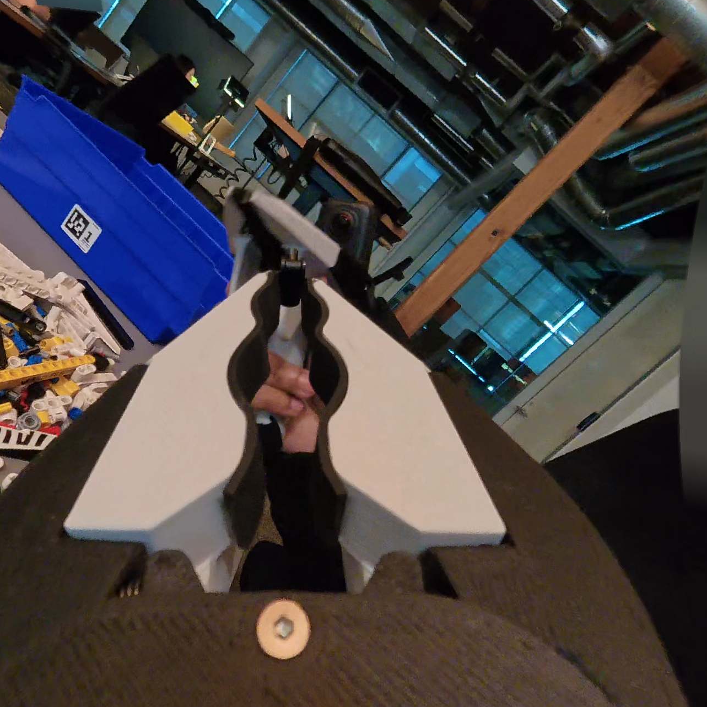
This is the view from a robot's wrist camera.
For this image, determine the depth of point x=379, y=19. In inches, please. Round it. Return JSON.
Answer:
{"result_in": 181}
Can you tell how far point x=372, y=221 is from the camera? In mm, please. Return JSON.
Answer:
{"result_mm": 339}
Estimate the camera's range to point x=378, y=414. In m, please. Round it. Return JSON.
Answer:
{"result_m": 0.09}
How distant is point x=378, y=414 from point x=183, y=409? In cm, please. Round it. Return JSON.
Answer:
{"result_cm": 4}
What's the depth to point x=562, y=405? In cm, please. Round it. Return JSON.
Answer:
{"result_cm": 360}
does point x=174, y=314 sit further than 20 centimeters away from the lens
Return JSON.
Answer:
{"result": true}
